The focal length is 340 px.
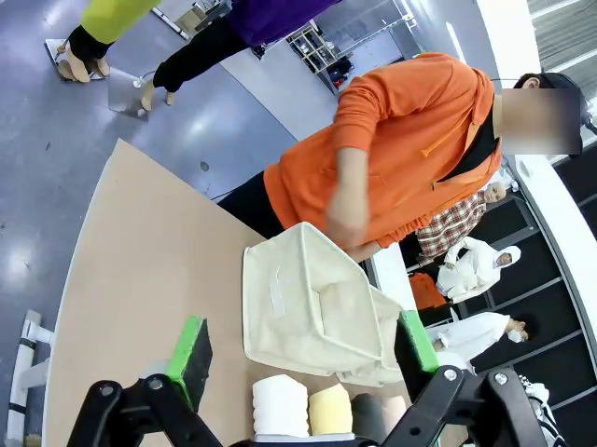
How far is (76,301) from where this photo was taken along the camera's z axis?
31.8 cm

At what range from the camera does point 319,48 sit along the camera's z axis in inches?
166.02

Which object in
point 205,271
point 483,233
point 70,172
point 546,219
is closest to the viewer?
point 205,271

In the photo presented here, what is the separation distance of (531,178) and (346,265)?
465.1 cm

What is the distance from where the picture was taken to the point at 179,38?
251.4 centimetres

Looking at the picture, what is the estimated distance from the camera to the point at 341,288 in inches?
31.09

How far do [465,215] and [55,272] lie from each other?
2698 millimetres

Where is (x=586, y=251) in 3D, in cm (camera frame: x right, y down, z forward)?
(366.3, 29.3, 316.3)

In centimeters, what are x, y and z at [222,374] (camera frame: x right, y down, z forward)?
(-11.1, 21.6, 46.1)

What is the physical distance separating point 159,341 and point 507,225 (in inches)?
190.10

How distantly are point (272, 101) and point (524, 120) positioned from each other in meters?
3.182

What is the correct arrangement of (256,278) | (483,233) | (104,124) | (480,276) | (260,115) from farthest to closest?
(483,233)
(260,115)
(480,276)
(104,124)
(256,278)

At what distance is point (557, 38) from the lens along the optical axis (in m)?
2.687

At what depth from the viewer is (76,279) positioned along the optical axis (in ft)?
1.082

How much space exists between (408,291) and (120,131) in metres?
1.771

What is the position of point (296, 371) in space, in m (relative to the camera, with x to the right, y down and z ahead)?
(-0.003, 0.275, 0.614)

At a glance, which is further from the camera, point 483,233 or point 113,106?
point 483,233

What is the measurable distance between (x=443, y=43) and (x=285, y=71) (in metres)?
2.103

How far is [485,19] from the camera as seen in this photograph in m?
2.656

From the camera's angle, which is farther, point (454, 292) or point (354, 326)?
point (454, 292)

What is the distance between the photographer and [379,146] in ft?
2.445

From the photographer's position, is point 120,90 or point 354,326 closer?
point 354,326

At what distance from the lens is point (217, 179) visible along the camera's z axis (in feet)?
7.232
